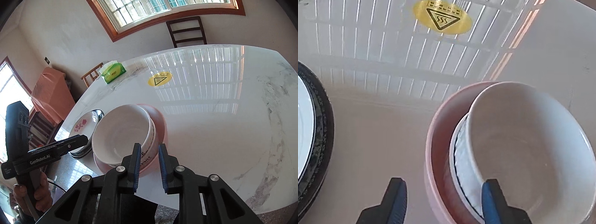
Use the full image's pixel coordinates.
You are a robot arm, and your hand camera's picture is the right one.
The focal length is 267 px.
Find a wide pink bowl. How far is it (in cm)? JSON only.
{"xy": [437, 149], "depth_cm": 16.9}
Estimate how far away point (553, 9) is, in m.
0.557
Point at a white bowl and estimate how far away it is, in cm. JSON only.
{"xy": [530, 158], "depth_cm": 20.3}
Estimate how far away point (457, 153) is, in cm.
15.8
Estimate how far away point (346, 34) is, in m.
0.317
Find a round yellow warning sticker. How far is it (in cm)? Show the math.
Location: (444, 22)
Opposite edges: (414, 5), (471, 28)
Span in the image = √((471 − 414)² + (28 − 5)²) = 61 px
True span ≈ 9.7 cm
Depth = focal length × true span / span in the image = 267 × 9.7 / 61 = 42.5 cm
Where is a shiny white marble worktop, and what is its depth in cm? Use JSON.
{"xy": [379, 40], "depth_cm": 32.6}
